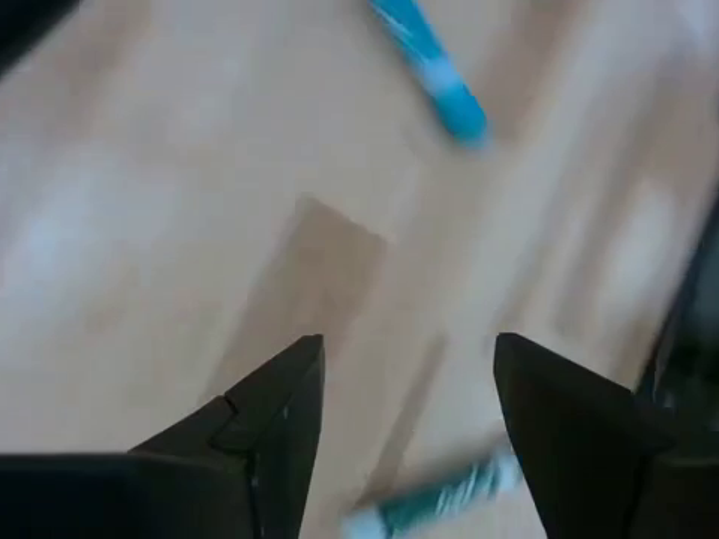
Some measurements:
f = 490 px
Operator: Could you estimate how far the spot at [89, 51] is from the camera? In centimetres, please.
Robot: 18.9 centimetres
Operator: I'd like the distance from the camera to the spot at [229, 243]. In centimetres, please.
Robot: 21.0 centimetres
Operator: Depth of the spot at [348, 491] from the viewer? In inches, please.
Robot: 9.1 inches
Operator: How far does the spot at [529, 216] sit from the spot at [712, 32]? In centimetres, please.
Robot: 18.4 centimetres
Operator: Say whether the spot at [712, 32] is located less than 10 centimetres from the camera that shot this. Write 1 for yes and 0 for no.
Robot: 0
